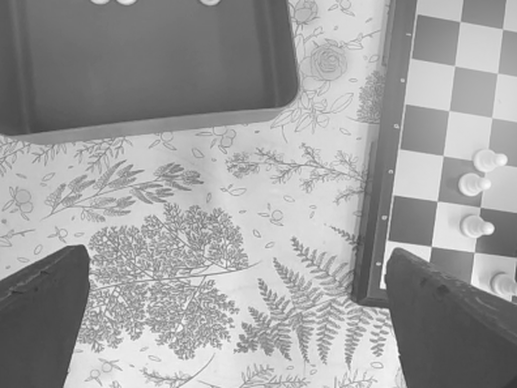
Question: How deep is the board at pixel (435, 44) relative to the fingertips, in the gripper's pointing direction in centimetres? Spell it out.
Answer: Twenty-two centimetres.

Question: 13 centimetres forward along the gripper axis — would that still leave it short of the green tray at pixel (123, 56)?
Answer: Yes.

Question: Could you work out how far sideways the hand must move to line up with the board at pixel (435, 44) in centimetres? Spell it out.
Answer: Right fourteen centimetres.

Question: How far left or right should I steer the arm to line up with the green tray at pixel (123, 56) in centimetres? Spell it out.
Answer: Left eight centimetres.

